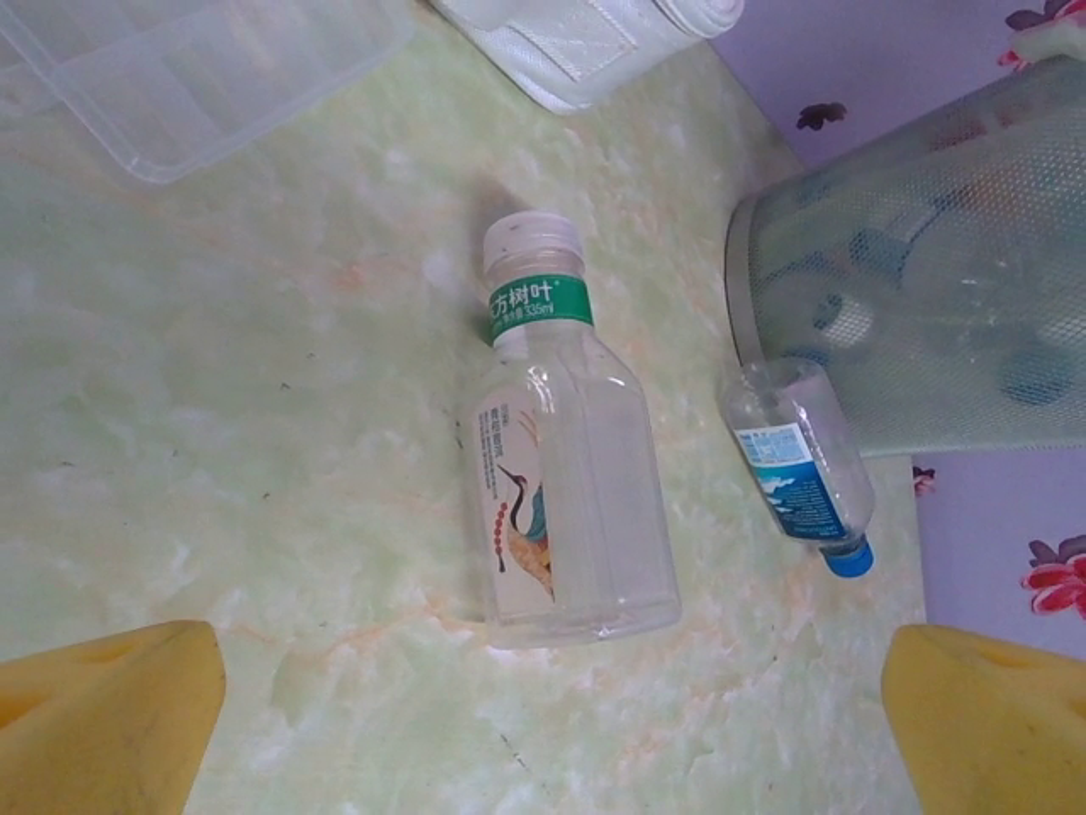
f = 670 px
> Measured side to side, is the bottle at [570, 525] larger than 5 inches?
No.
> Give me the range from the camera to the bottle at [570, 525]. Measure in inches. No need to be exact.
Looks like 8 inches.
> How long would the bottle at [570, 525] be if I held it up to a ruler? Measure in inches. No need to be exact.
Roughly 6 inches at its longest.
